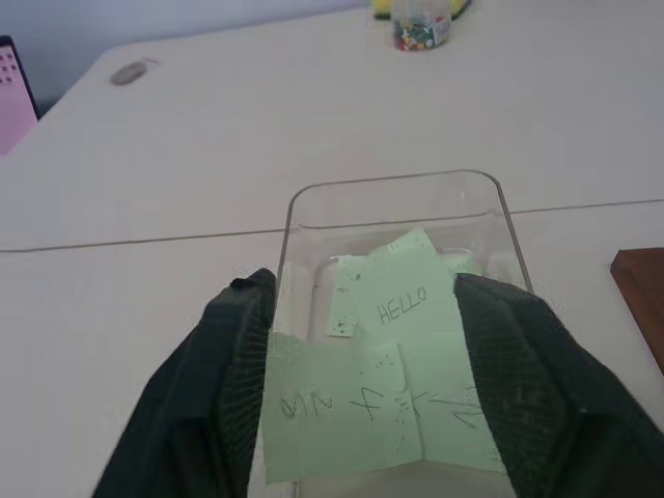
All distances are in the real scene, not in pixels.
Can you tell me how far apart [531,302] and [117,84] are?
1.842 feet

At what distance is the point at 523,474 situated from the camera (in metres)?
0.071

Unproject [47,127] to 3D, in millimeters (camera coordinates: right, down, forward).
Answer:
(-322, -140, 457)

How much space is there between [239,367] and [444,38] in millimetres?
435

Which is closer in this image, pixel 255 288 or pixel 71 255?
pixel 255 288

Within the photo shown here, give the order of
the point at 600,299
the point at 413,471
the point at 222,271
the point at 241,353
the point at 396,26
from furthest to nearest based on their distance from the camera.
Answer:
the point at 396,26 > the point at 222,271 > the point at 600,299 > the point at 413,471 > the point at 241,353

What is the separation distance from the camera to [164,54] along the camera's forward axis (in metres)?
0.535

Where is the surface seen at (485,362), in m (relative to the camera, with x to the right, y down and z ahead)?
(0.032, 0.023, 0.084)

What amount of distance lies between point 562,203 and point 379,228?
0.109 meters

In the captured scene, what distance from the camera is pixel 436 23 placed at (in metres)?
0.404

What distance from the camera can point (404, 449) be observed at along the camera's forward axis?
158mm

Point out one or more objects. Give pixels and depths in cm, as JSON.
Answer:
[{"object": "green note", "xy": [399, 312], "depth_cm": 19.6}]

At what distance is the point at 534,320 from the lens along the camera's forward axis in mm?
71

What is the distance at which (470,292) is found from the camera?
0.307ft

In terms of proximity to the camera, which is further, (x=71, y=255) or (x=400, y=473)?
(x=71, y=255)

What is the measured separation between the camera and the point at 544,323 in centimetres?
7.1

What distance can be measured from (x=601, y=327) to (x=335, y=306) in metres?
0.125

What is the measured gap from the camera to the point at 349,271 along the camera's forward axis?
22.1 centimetres
